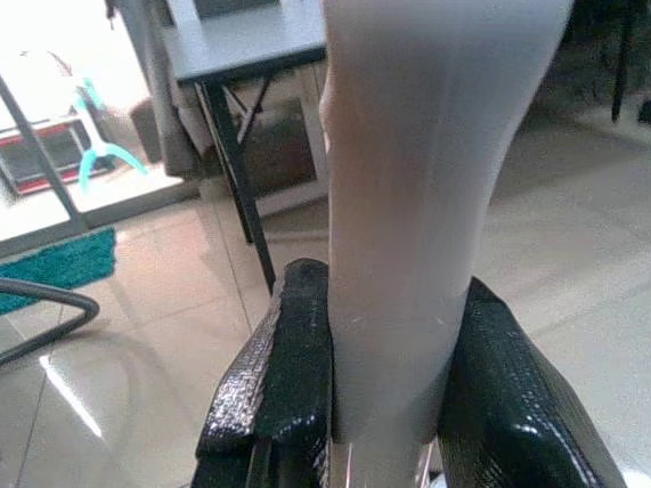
Question: When you look at this picture and think about how far things are from the camera, which would you say is nearer, pixel (18, 441) or pixel (376, 328)? Format: JSON
Answer: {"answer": "pixel (376, 328)"}

Question: When you look at this picture and think about how far things are from the camera, which would you say is nearer, pixel (339, 395) or pixel (197, 22)? Format: JSON
Answer: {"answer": "pixel (339, 395)"}

Question: When you look at this picture and think about how far things are from the camera, which would you say is nearer, pixel (366, 389) or pixel (55, 102)? Format: JSON
Answer: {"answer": "pixel (366, 389)"}

Question: Give the depth of pixel (87, 145) relative to the camera. Answer in millimeters. Format: JSON
Answer: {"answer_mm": 1505}

